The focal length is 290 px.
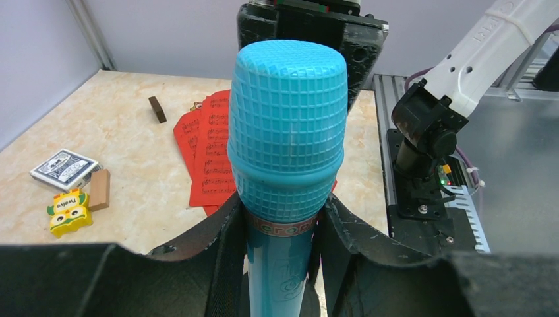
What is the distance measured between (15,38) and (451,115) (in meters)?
0.801

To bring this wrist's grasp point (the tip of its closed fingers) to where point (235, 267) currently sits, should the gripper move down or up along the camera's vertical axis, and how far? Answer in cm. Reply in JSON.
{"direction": "down", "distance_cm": 1.9}

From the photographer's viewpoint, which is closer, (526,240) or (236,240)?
(236,240)

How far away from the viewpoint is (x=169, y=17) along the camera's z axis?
68.0cm

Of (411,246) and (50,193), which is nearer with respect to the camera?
(411,246)

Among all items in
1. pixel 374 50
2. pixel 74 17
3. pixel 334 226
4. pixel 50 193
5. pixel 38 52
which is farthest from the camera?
pixel 74 17

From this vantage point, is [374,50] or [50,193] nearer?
[374,50]

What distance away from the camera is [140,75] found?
2.374 feet

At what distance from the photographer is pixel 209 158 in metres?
0.505

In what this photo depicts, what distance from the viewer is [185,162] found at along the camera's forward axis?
1.650 ft

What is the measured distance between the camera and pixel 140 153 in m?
0.524

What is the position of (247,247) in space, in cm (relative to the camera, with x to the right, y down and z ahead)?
(-1.7, 4.2, 13.4)

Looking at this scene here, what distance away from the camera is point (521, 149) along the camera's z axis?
1.713 feet

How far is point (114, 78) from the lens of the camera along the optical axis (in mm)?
715

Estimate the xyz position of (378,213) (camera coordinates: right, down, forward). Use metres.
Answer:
(0.143, 0.083, 0.432)

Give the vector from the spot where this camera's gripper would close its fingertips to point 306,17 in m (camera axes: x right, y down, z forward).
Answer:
(0.012, -0.094, 0.002)

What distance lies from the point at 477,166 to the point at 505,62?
218 mm

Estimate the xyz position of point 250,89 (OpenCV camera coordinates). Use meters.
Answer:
(-0.010, -0.021, 0.087)

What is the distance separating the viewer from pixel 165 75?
0.723 metres

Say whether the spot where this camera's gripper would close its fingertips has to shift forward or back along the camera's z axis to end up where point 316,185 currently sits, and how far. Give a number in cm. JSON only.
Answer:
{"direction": "back", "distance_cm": 4.8}

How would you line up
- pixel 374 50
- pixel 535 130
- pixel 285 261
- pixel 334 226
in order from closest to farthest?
1. pixel 334 226
2. pixel 285 261
3. pixel 374 50
4. pixel 535 130

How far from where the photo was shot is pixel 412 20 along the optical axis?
602 millimetres

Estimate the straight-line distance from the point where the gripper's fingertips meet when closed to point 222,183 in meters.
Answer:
0.339

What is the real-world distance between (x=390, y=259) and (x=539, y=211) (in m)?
0.521

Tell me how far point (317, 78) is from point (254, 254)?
0.283ft

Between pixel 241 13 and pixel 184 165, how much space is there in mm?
399

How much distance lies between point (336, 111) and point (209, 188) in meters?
0.402
